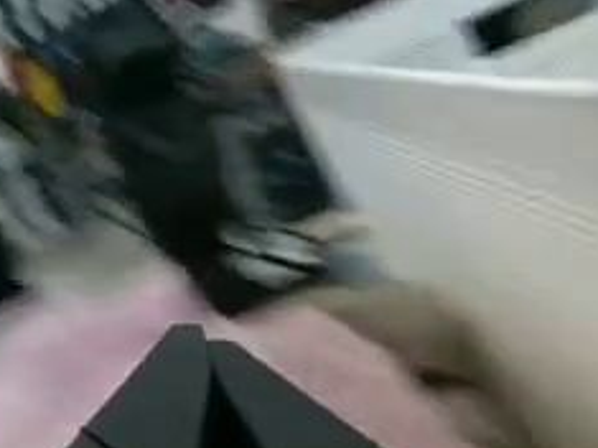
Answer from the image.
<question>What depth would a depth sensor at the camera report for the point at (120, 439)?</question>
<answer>7.2 centimeters.</answer>
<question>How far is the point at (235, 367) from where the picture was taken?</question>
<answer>9.3 centimeters.</answer>
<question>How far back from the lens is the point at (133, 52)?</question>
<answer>60.8 centimeters.</answer>
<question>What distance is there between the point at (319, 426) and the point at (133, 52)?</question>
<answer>56.3 centimeters.</answer>
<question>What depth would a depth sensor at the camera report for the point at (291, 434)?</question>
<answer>7.7 centimeters.</answer>
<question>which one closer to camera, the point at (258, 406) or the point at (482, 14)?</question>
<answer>The point at (258, 406).</answer>
